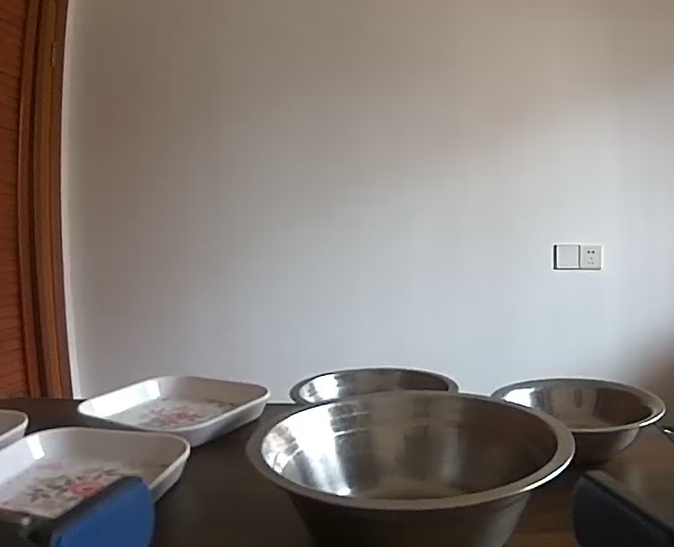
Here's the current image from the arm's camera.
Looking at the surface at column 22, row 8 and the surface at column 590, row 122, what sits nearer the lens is the surface at column 22, row 8.
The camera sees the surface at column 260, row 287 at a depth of 2.3 m.
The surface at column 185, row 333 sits 2.3 m from the camera.
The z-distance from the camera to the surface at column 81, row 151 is 2.4 m.
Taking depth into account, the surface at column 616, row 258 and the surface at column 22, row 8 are 1.9 m apart.
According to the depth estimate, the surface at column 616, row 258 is 2.0 m from the camera.
